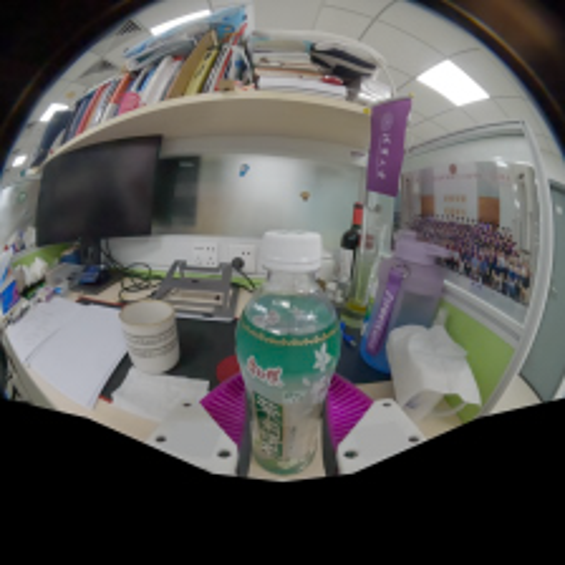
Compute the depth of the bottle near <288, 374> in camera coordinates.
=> Approximately 8.9 centimeters.
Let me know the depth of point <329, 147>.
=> Approximately 56.5 centimeters.
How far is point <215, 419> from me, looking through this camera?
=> Approximately 8.4 centimeters.
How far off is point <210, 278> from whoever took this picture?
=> Approximately 55.1 centimeters.
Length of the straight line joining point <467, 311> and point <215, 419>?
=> Approximately 32.3 centimeters.
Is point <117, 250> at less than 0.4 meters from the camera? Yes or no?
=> No.
